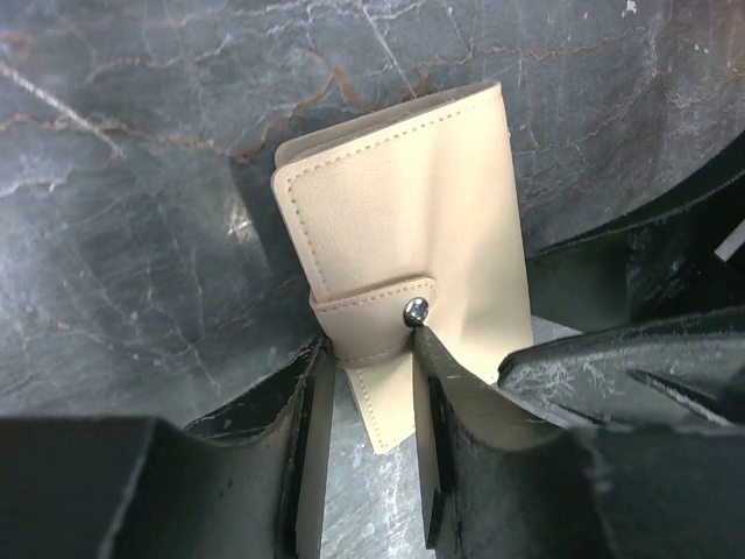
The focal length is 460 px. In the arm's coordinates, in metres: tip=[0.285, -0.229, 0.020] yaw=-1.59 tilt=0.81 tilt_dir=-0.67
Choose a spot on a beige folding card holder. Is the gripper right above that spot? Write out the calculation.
Beige folding card holder: at (397, 198)
Going straight down, the gripper lands at: (373, 341)
Gap right in the picture ≈ -0.001 m
Gap up in the picture ≈ 0.047 m
Picture right, in the arm's axes = (cos(yaw), sin(yaw)) = (cos(-1.59), sin(-1.59)) = (-0.019, -1.000)
Picture up, in the arm's axes = (-sin(yaw), cos(yaw)) = (1.000, -0.019)
Move = gap right × picture right + gap up × picture up = -0.001 × (-0.019, -1.000) + 0.047 × (1.000, -0.019) = (0.047, 0.000) m
Goal = tip + move = (0.285, -0.229) + (0.047, 0.000) = (0.332, -0.229) m
Length of the move = √(0.047² + 0.000²) = 0.047 m
Lined up (within 0.02 m)? 0.047 ≥ 0.02, so no
